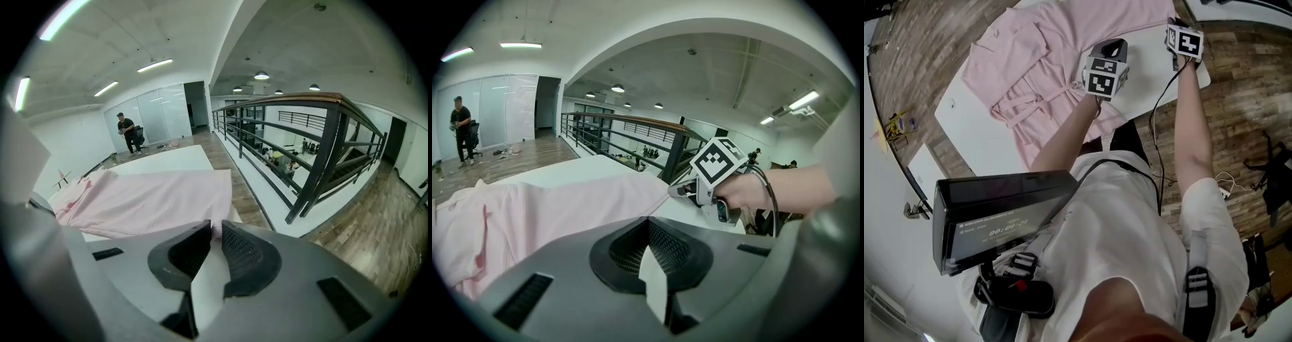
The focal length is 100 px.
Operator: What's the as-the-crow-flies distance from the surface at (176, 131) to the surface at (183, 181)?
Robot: Approx. 4.77 m
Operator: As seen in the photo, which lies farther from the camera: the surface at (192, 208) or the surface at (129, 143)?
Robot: The surface at (129, 143)
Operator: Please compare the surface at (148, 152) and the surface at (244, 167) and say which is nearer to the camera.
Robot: The surface at (244, 167)
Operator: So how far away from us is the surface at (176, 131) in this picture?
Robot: Approx. 4.23 m
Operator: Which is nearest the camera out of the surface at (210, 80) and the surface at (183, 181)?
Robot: The surface at (183, 181)
